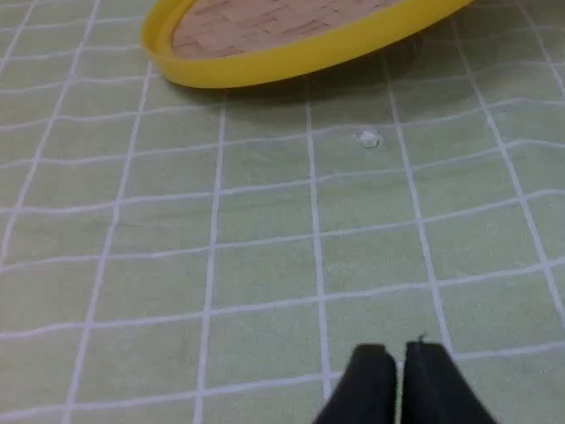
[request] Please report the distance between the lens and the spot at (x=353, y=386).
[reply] It's about 9.7 cm away.
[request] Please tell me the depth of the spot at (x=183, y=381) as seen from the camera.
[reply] Somewhere near 29.8 cm.
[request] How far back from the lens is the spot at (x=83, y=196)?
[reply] I'd estimate 39.6 cm.
